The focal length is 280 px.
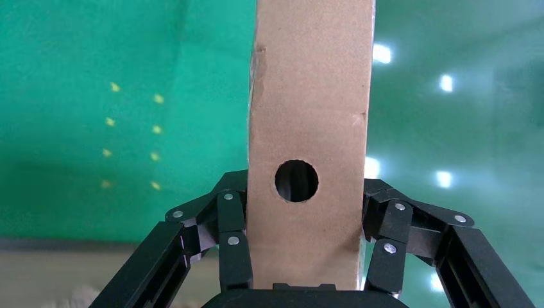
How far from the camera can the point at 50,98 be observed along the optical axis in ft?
1.44

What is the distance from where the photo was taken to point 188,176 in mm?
510

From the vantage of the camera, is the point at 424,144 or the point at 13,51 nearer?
the point at 13,51

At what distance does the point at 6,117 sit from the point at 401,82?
2.562 ft

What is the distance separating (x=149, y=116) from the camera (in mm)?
489

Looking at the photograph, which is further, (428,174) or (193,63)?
(428,174)

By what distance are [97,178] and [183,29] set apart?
0.30 m

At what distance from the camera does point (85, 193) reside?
0.45 m

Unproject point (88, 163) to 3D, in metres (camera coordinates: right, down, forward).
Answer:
(-0.302, 0.011, 0.453)

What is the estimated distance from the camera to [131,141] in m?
0.48

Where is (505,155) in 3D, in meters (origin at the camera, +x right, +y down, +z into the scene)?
(0.660, -0.004, 0.790)

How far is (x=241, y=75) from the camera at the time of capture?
0.56 meters

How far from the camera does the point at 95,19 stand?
0.46 metres

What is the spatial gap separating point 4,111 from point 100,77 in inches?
5.48

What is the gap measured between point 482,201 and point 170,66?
0.85 meters

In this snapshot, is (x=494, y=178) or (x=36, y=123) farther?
(x=494, y=178)

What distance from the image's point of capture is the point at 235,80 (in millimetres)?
550

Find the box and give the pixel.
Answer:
(311, 96)
